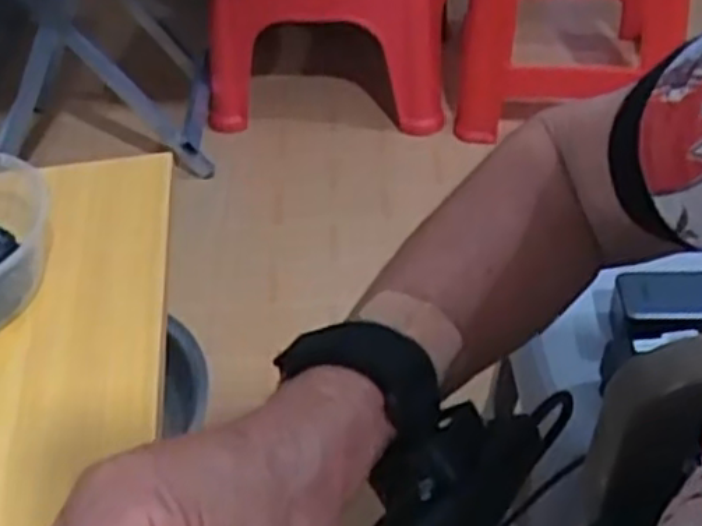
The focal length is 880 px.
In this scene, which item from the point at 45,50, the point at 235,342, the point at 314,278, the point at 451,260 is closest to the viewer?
the point at 451,260

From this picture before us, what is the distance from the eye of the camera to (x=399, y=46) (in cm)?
153.6

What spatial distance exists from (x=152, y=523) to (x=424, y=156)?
1259mm

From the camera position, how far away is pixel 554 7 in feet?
5.176

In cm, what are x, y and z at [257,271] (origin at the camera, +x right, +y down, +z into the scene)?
(-13.3, 1.1, 125.8)

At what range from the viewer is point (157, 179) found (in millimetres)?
622

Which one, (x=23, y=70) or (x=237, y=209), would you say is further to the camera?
(x=23, y=70)

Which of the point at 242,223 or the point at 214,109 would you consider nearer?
the point at 242,223

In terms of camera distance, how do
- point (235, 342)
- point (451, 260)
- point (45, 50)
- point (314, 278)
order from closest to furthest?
point (451, 260) < point (235, 342) < point (314, 278) < point (45, 50)

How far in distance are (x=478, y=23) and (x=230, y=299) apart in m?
0.578

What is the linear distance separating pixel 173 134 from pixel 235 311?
368 millimetres

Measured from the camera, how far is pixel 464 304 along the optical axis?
1.116ft

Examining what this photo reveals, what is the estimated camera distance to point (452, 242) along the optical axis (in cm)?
36.3

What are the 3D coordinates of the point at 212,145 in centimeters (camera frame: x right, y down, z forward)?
(-23.2, -19.7, 146.5)

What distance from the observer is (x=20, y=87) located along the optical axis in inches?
59.44

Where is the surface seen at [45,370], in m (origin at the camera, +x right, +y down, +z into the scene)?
(-0.173, 0.061, 0.502)

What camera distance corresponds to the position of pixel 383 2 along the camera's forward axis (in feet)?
4.751

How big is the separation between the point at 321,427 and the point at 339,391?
1.8 cm

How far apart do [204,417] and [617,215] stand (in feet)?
2.548

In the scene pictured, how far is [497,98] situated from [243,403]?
2.183 ft

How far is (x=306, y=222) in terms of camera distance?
4.492 ft

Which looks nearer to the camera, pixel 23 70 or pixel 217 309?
pixel 217 309

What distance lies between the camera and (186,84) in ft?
5.436
